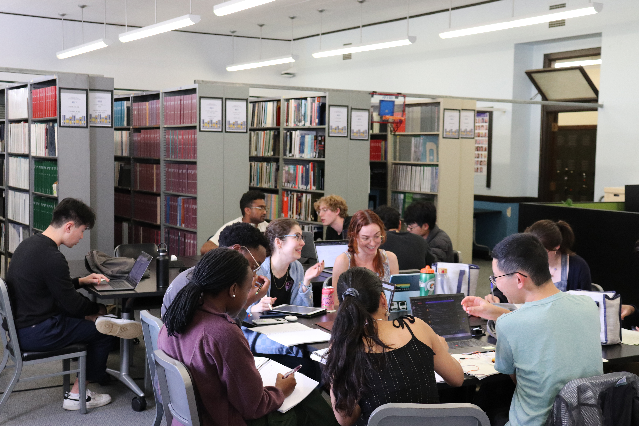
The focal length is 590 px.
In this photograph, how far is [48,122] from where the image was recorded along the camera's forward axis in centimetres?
585

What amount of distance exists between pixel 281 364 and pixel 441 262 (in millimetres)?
1741

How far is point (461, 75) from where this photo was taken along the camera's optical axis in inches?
390

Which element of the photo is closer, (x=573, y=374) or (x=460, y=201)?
(x=573, y=374)

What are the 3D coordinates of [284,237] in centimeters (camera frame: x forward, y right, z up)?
(345, -21, -14)

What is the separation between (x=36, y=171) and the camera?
243 inches

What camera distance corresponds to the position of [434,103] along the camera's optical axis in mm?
7480

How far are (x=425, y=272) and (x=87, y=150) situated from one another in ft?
12.4

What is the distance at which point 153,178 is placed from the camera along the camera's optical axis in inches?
284

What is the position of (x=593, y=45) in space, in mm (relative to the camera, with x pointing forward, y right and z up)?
(8422, 3907, 2390)

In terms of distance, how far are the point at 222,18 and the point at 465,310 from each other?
31.6 feet

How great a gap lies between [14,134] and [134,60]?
17.9ft

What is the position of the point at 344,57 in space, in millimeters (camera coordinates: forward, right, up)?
(12305, 511, 3242)

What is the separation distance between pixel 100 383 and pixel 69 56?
27.6 feet

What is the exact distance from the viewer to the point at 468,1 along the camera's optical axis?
9391mm

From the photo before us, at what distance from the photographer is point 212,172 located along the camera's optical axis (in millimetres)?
6121

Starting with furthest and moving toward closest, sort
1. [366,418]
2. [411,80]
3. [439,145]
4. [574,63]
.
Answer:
[411,80] > [574,63] > [439,145] > [366,418]

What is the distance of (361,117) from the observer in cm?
673

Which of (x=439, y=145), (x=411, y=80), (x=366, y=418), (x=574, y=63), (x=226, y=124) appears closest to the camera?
(x=366, y=418)

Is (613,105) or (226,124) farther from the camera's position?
(613,105)

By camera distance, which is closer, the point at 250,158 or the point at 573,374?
the point at 573,374

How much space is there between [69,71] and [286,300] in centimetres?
898

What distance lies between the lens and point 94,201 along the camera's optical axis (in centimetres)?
583
